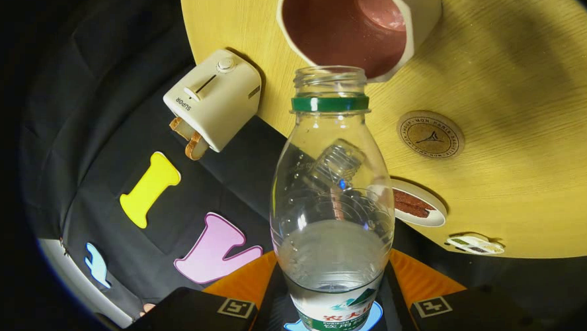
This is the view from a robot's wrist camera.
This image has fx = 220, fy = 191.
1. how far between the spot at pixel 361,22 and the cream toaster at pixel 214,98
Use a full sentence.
A string stretched from the spot at pixel 361,22 to the cream toaster at pixel 214,98 would measure 28.2 centimetres.
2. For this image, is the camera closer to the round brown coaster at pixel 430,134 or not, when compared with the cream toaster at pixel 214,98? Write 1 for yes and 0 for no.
1
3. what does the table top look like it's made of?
it looks like light wood, or something with a wood-grain finish.
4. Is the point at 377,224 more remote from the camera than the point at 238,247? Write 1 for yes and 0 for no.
0
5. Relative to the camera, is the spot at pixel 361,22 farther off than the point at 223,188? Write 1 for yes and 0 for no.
0
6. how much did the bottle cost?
i can't tell what it cost from a photo.
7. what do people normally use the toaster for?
it's for browning slices of bread.
